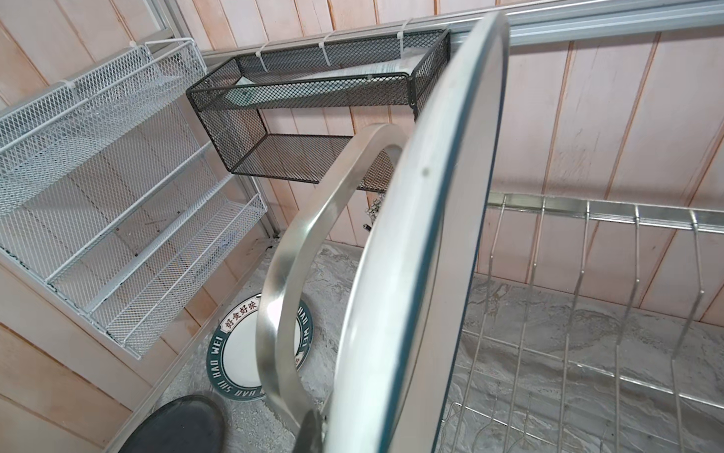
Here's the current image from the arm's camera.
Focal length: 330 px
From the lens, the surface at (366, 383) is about 6.2 cm away.
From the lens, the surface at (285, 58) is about 47.0 cm away.
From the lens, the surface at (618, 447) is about 40.4 cm away.
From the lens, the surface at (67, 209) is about 44.0 cm away.
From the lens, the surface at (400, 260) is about 6.5 cm away.
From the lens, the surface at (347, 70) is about 39.9 cm away.
